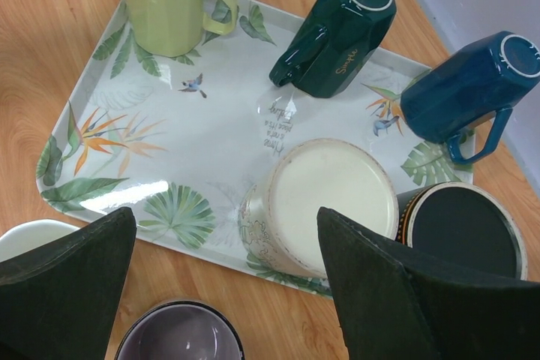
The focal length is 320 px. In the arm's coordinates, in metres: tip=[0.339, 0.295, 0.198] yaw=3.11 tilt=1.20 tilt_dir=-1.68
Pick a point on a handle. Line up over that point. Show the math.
Handle: pixel (502, 114)
Going straight down, the gripper lands at: (191, 249)
Gap right in the image ≈ 0.300 m
Gap up in the image ≈ 0.130 m
Image right, in the arm's axes = (cos(yaw), sin(yaw)) = (cos(3.11), sin(3.11)) = (-1.000, 0.032)
Image up, in the arm's axes = (-sin(yaw), cos(yaw)) = (-0.032, -1.000)
Move = gap right × image right + gap up × image up = 0.300 × (-1.000, 0.032) + 0.130 × (-0.032, -1.000) = (-0.304, -0.120) m
New position = tip + move = (0.339, 0.295) + (-0.304, -0.120) = (0.035, 0.175) m
Length of the move = √((-0.304)² + (-0.120)²) = 0.327 m
Lined up before moving (within 0.02 m)? 0.327 ≥ 0.02, so no
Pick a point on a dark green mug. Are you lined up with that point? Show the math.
Dark green mug: pixel (346, 25)
Going straight down, the gripper lands at: (191, 249)
Gap right in the image ≈ 0.125 m
Gap up in the image ≈ 0.191 m
Image right, in the arm's axes = (cos(yaw), sin(yaw)) = (cos(3.11), sin(3.11)) = (-1.000, 0.032)
Image up, in the arm's axes = (-sin(yaw), cos(yaw)) = (-0.032, -1.000)
Move = gap right × image right + gap up × image up = 0.125 × (-1.000, 0.032) + 0.191 × (-0.032, -1.000) = (-0.131, -0.187) m
New position = tip + move = (0.339, 0.295) + (-0.131, -0.187) = (0.208, 0.108) m
Length of the move = √((-0.131)² + (-0.187)²) = 0.228 m
Lined up (within 0.02 m)? 0.228 ≥ 0.02, so no
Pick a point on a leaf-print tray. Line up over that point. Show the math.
Leaf-print tray: pixel (180, 125)
Going straight down, the gripper lands at: (191, 249)
Gap right in the image ≈ -0.016 m
Gap up in the image ≈ 0.132 m
Image right, in the arm's axes = (cos(yaw), sin(yaw)) = (cos(3.11), sin(3.11)) = (-1.000, 0.032)
Image up, in the arm's axes = (-sin(yaw), cos(yaw)) = (-0.032, -1.000)
Move = gap right × image right + gap up × image up = -0.016 × (-1.000, 0.032) + 0.132 × (-0.032, -1.000) = (0.012, -0.133) m
New position = tip + move = (0.339, 0.295) + (0.012, -0.133) = (0.351, 0.162) m
Length of the move = √(0.012² + (-0.133)²) = 0.134 m
Lined up before moving (within 0.02 m)? 0.134 ≥ 0.02, so no
